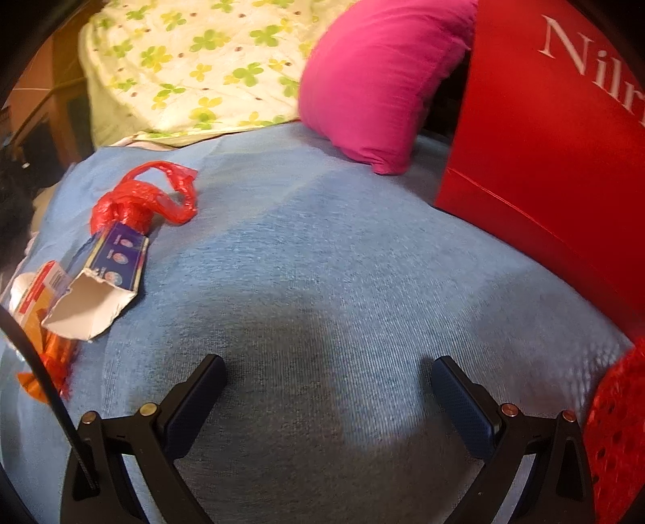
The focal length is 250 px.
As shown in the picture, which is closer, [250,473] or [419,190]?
[250,473]

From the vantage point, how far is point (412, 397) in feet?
0.316

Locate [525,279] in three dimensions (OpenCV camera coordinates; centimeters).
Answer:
(14.4, -0.3, 13.6)

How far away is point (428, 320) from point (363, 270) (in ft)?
0.157

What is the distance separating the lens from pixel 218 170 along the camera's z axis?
10.39 inches

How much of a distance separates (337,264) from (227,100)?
67.2 cm

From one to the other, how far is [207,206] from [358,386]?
0.646 feet

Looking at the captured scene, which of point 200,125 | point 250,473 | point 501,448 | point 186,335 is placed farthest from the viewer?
point 200,125

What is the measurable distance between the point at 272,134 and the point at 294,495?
49.4 centimetres

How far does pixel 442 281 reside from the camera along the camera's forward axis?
5.46 inches

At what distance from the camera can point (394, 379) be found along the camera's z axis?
0.103 m

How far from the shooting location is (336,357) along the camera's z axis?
4.37 inches

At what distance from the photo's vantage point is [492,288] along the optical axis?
0.438 feet

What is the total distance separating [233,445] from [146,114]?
32.79 inches

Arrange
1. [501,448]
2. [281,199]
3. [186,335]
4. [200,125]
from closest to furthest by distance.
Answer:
[501,448] < [186,335] < [281,199] < [200,125]

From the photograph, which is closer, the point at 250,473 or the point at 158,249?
the point at 250,473

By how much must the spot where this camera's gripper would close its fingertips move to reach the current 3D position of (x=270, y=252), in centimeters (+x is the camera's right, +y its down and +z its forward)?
(-3.7, -5.7, 2.7)

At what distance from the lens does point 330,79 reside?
0.755 feet

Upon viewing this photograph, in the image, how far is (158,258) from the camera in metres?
0.156

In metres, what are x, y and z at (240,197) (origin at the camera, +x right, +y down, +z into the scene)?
(-0.078, -0.079, 0.206)

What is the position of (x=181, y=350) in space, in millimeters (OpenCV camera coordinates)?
(-76, 35, 110)

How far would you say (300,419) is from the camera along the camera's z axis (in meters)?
0.092

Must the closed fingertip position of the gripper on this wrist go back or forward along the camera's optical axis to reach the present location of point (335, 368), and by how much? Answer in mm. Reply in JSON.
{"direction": "back", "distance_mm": 22}

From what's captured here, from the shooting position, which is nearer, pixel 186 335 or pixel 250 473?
pixel 250 473

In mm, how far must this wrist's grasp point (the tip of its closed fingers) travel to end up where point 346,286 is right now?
38

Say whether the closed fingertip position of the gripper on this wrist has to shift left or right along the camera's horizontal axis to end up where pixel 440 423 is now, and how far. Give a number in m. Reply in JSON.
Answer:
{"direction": "right", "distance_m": 0.049}

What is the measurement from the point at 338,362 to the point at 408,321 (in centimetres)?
4.3
